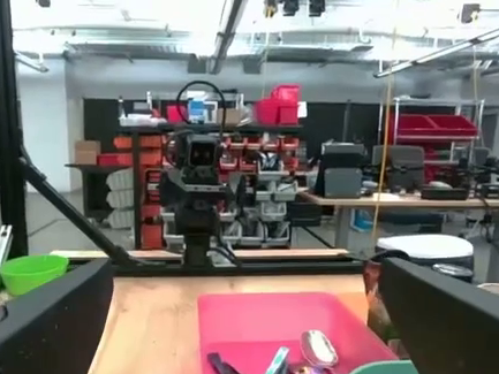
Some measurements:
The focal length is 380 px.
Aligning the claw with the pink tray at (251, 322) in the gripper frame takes 4.6 cm right and 26.7 cm down.
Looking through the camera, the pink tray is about 50.9 cm away.
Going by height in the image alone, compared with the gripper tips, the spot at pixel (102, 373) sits lower.
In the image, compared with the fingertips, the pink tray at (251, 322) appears lower.
